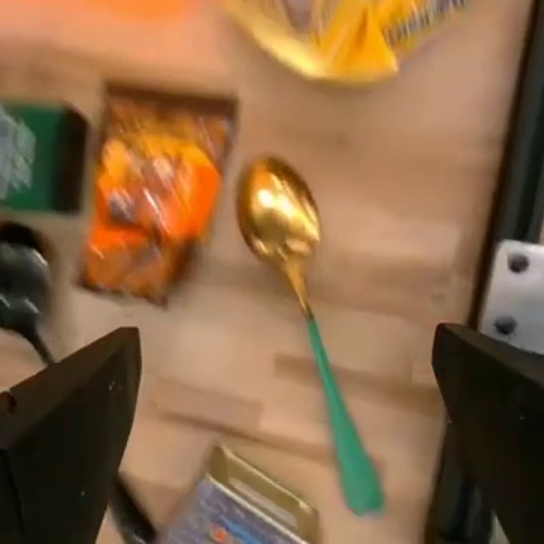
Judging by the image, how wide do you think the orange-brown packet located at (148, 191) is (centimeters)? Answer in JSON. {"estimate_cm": 6.5}
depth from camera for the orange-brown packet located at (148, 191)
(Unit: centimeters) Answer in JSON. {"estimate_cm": 26.1}
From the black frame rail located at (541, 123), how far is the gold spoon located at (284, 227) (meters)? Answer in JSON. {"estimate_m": 0.137}
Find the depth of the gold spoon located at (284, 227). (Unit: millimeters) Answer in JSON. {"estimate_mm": 258}
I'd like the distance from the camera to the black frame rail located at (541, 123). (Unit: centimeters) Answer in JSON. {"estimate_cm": 24.2}
